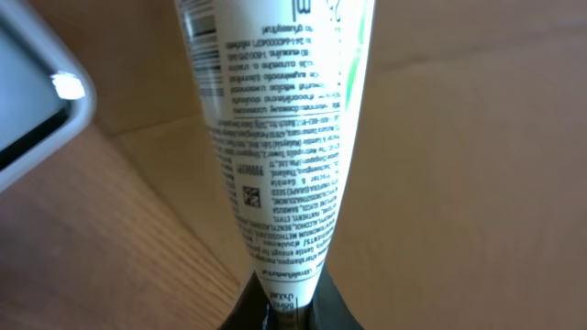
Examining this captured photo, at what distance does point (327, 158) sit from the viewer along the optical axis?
6.1 centimetres

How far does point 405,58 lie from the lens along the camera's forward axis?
6.92 inches

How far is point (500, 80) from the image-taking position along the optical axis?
17.2 centimetres

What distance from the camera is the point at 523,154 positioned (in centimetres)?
20.1

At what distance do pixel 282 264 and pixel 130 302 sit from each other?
25.5 cm

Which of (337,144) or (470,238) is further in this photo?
(470,238)

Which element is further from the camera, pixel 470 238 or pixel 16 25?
pixel 470 238

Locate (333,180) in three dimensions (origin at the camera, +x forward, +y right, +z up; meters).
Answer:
(0.063, 0.009, -0.004)

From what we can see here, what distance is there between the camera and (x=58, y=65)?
143mm

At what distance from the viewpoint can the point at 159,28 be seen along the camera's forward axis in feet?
0.637

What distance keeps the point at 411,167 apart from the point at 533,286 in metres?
0.200

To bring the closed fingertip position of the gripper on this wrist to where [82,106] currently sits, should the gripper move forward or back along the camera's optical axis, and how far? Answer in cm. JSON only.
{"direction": "forward", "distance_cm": 5.9}

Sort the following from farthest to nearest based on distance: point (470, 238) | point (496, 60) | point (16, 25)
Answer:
point (470, 238) > point (496, 60) > point (16, 25)

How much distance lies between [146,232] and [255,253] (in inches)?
9.94

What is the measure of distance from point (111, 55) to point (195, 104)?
0.068m

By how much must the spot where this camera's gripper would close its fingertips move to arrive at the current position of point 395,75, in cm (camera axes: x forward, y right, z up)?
(9.0, 6.5, 8.9)

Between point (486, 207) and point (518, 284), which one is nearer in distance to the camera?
point (486, 207)

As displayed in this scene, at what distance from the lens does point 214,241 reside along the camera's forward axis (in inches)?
14.35

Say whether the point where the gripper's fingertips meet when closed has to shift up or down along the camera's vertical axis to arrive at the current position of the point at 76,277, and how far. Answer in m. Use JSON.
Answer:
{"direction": "down", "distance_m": 0.050}

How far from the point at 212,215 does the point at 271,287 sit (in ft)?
0.958

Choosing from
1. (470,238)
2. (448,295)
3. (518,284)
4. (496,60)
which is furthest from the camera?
(448,295)

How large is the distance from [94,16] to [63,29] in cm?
2.8

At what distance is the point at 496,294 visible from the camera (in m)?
0.316

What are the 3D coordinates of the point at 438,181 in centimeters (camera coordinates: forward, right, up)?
(23.3, 11.6, -1.5)

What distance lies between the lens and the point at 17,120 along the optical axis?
134 mm

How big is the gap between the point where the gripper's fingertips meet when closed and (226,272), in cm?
31.4

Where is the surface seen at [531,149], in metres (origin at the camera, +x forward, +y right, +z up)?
(0.197, 0.161, 0.009)
